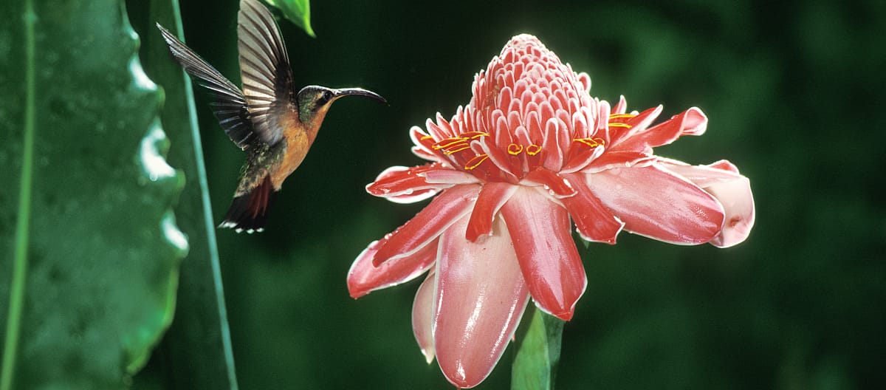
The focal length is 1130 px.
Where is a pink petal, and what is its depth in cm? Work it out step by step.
Pixel: (658, 204)
Opposite edges: (588, 177), (720, 225)
Apparent size = √((720 - 588)² + (225 - 177)²) = 140 px
Real size ≈ 6.2 cm
Depth = focal length × real size / apparent size = 1130 × 6.2 / 140 = 50.0 cm
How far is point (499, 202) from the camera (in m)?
0.49
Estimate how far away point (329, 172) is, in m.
0.62
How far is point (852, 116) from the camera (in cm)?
68.3
